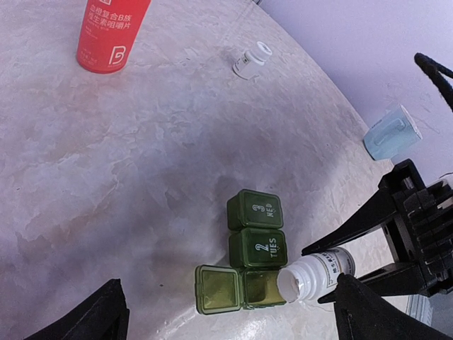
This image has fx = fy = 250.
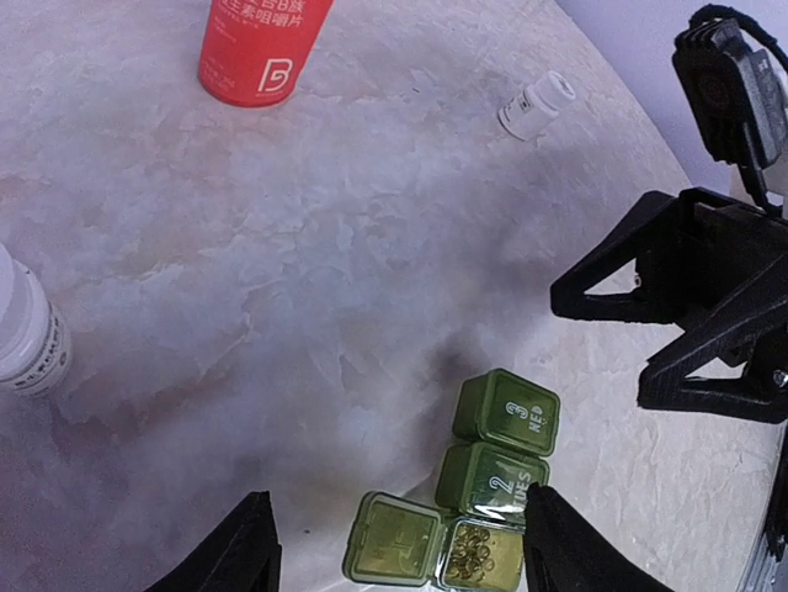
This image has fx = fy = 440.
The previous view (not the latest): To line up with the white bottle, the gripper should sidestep right.
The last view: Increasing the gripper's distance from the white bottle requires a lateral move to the right.
